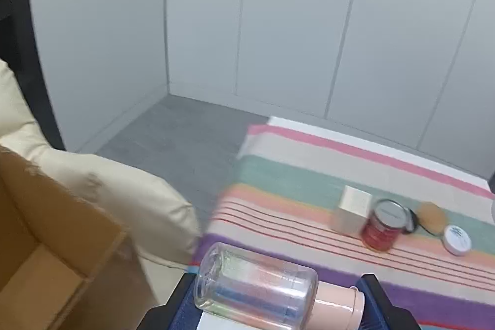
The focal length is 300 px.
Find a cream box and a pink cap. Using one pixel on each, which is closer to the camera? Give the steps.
Cream box: pixel (352, 209), depth ~ 42.0 cm
Pink cap: pixel (333, 310), depth ~ 9.8 cm
Depths: 9.8 < 42.0
Closer to the camera: pink cap
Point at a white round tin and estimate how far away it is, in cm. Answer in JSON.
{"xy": [457, 240], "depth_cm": 44.9}
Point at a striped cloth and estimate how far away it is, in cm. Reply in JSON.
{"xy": [328, 176], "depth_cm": 54.2}
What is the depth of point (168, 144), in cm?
128.0
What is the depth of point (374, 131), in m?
1.363
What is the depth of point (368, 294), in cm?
10.1
